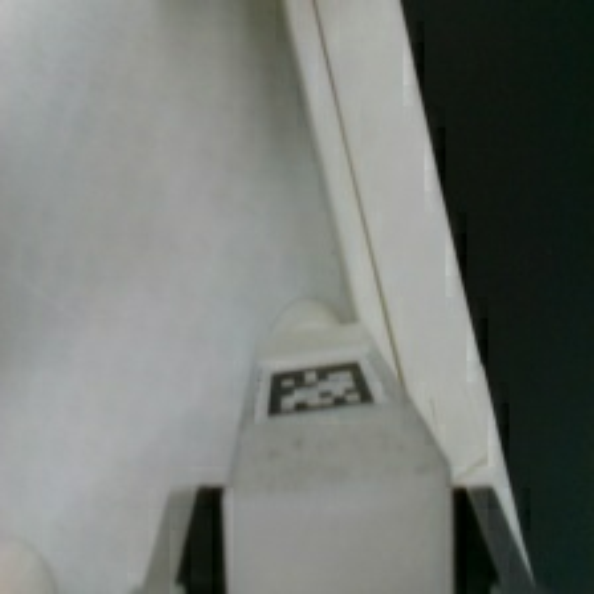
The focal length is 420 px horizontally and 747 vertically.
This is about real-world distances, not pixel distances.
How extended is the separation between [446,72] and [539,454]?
83 mm

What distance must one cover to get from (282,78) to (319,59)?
0.029 metres

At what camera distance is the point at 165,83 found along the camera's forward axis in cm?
14.3

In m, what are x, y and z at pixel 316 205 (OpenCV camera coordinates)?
(0.005, -0.017, 0.145)

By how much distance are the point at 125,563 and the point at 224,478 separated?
42 millimetres

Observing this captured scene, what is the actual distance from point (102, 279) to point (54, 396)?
0.031 meters

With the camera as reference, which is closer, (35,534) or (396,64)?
(396,64)

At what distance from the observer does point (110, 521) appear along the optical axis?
157 mm

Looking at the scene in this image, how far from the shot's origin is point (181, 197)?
146 mm

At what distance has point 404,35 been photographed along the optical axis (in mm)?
113

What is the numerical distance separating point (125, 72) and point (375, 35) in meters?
0.085

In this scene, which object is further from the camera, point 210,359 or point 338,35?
point 210,359

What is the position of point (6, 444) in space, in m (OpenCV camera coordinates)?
(-0.110, 0.032, 0.156)

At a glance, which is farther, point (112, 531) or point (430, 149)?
point (112, 531)

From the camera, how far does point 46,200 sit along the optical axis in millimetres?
147

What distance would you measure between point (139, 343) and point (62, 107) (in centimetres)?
5.2

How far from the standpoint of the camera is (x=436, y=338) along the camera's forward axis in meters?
0.120

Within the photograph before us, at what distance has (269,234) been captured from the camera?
0.146 metres

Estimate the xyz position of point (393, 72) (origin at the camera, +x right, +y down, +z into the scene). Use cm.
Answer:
(2.5, -3.3, 11.3)

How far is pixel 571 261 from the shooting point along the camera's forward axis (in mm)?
145

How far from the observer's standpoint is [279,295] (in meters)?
0.148
